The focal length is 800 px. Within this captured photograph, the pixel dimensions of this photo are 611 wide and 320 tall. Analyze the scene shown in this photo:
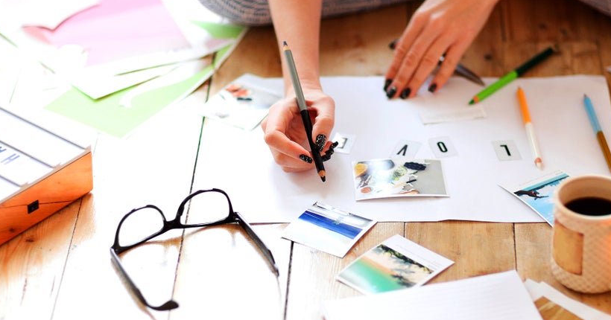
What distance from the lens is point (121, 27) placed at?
1845 mm

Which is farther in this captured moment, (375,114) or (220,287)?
(375,114)

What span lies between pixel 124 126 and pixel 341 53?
483 mm

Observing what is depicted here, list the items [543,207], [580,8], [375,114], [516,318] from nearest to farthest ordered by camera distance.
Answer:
[516,318] < [543,207] < [375,114] < [580,8]

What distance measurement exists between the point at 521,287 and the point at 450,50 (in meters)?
0.58

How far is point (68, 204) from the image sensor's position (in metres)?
1.36

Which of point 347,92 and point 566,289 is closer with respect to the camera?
point 566,289

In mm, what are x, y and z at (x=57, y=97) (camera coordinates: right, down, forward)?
(-503, -128, 1657)

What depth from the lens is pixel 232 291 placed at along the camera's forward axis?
1159mm

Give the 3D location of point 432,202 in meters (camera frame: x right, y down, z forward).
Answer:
(0.21, 0.07, 1.29)

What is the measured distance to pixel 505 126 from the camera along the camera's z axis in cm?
144

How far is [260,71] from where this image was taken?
5.53ft

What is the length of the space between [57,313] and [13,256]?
16 cm

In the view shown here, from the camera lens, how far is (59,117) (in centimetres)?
160

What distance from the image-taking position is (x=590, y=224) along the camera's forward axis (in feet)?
3.22

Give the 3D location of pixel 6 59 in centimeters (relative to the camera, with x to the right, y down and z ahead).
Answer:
(-65, -22, 179)

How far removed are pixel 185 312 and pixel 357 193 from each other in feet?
1.15

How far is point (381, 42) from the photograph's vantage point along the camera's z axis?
1756 mm

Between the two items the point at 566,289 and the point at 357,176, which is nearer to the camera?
the point at 566,289

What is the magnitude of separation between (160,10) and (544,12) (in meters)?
0.90

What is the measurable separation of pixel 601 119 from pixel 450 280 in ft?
1.70

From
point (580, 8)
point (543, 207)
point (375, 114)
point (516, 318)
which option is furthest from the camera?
point (580, 8)

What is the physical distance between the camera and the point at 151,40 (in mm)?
1798
